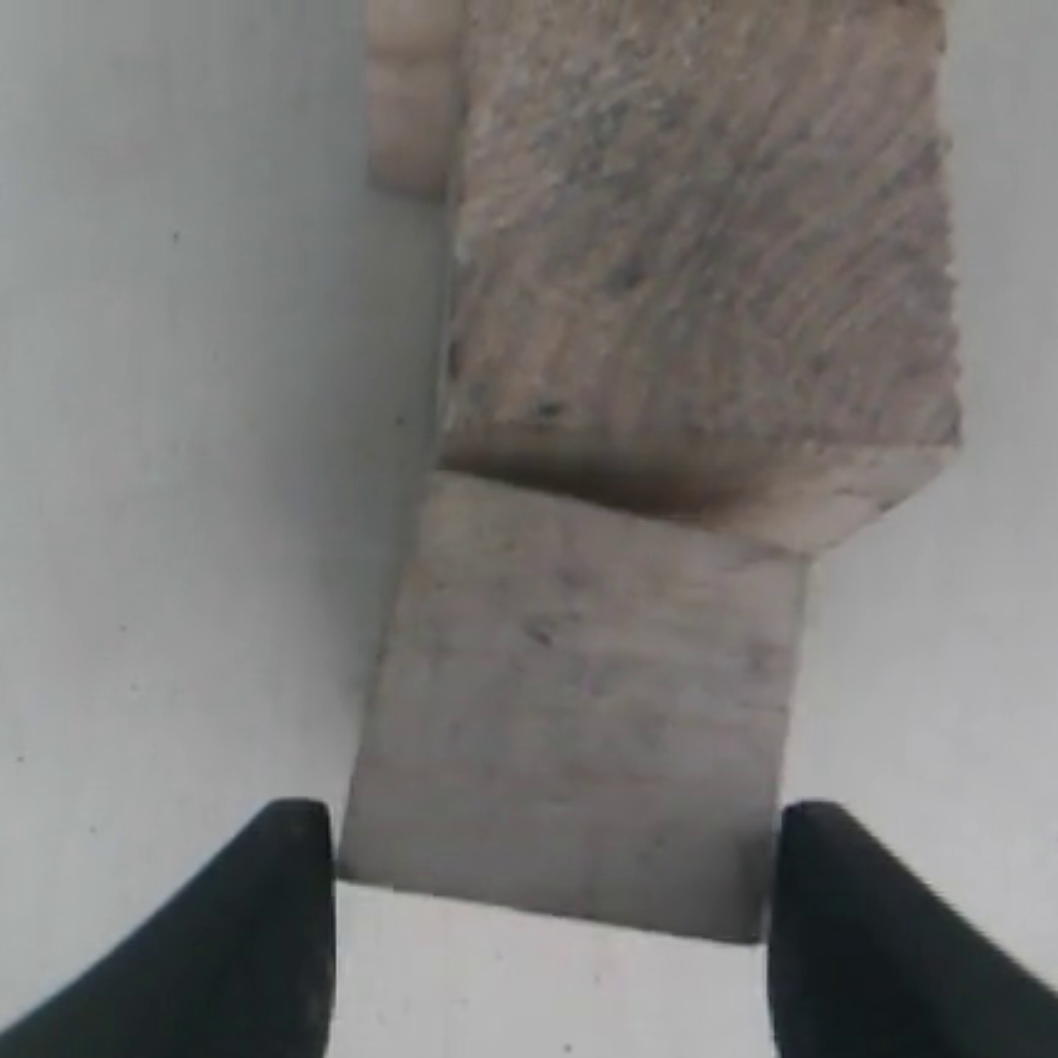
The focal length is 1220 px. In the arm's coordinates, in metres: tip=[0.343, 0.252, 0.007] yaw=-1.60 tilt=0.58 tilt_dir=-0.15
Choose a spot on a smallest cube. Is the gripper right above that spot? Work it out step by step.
Smallest cube: at (578, 750)
Going straight down, the gripper lands at: (543, 875)
Offset right in the image: about 0.002 m
Offset up in the image: about 0.011 m
Image right, in the arm's axes = (cos(yaw), sin(yaw)) = (cos(-1.60), sin(-1.60)) = (-0.029, -1.000)
Image up, in the arm's axes = (-sin(yaw), cos(yaw)) = (1.000, -0.029)
Move = offset right * image right + offset up * image up = 0.002 * (-0.029, -1.000) + 0.011 * (1.000, -0.029) = (0.011, -0.002) m
New position = tip + move = (0.343, 0.252) + (0.011, -0.002) = (0.354, 0.250) m
Length of the move = sqrt(0.011^2 + (-0.002)^2) = 0.011 m
Lined up (within 0.02 m)? 0.011 < 0.02, so yes
